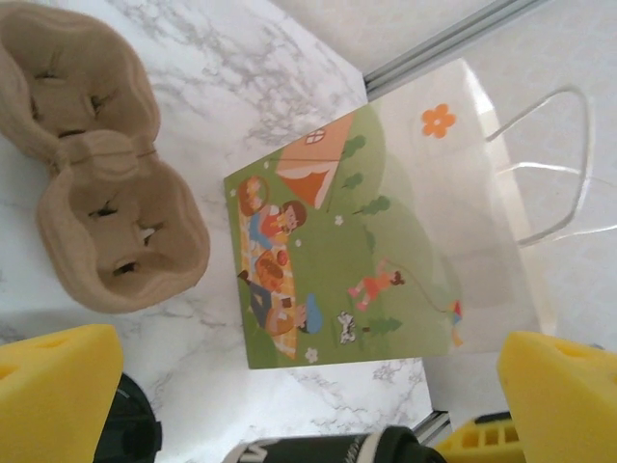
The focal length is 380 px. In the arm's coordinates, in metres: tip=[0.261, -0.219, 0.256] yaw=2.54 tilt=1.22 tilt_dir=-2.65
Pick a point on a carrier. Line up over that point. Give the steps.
Carrier: pixel (106, 193)
Spot straight below the gripper: (7, 384)
Offset right in the picture: about 0.007 m
Offset up in the picture: about 0.125 m
Picture right, in the arm's axes = (cos(yaw), sin(yaw)) = (cos(2.54), sin(2.54)) = (-0.824, 0.566)
Picture up, in the arm's axes = (-sin(yaw), cos(yaw)) = (-0.566, -0.824)
Move = offset right * picture right + offset up * picture up = 0.007 * (-0.824, 0.566) + 0.125 * (-0.566, -0.824) = (-0.077, -0.099) m
Goal = tip + move = (0.261, -0.219) + (-0.077, -0.099) = (0.184, -0.318) m
Distance to move = sqrt((-0.077)^2 + (-0.099)^2) = 0.125 m
Lined up to begin with (within 0.02 m)? 0.125 >= 0.02, so no
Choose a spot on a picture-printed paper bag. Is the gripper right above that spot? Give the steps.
Picture-printed paper bag: pixel (366, 231)
Spot straight below the gripper: (7, 384)
Offset right in the picture: about 0.172 m
Offset up in the picture: about 0.124 m
Picture right, in the arm's axes = (cos(yaw), sin(yaw)) = (cos(2.54), sin(2.54)) = (-0.824, 0.566)
Picture up, in the arm's axes = (-sin(yaw), cos(yaw)) = (-0.566, -0.824)
Move = offset right * picture right + offset up * picture up = 0.172 * (-0.824, 0.566) + 0.124 * (-0.566, -0.824) = (-0.212, -0.005) m
Goal = tip + move = (0.261, -0.219) + (-0.212, -0.005) = (0.049, -0.224) m
Distance to move = sqrt((-0.212)^2 + (-0.005)^2) = 0.212 m
Lined up (within 0.02 m)? 0.212 >= 0.02, so no
